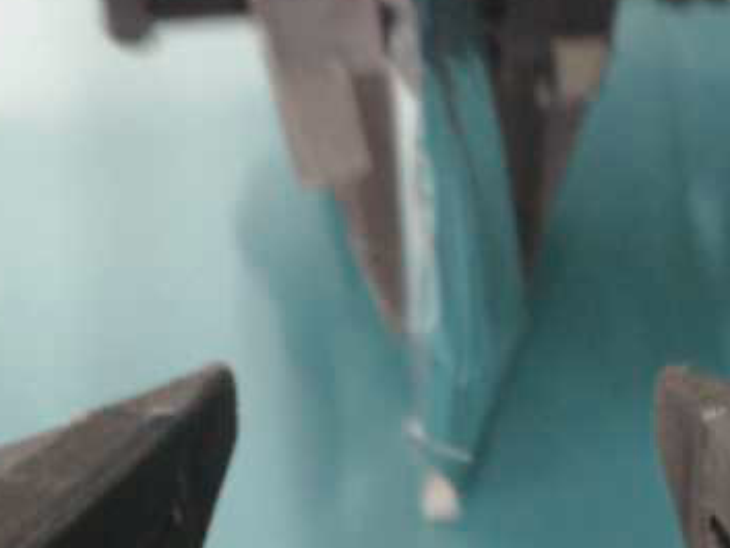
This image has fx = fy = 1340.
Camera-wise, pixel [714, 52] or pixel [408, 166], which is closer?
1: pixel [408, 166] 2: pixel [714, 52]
1
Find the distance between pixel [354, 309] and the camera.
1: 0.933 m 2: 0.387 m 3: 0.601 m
2
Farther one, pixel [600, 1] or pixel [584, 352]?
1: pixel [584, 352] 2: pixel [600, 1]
1
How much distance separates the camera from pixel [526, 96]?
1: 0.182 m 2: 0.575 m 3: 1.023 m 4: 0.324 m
4
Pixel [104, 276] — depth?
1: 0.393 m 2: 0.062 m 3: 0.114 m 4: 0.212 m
1
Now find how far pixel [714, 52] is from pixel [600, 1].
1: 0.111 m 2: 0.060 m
1
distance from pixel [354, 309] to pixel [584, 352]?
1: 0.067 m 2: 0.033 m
1
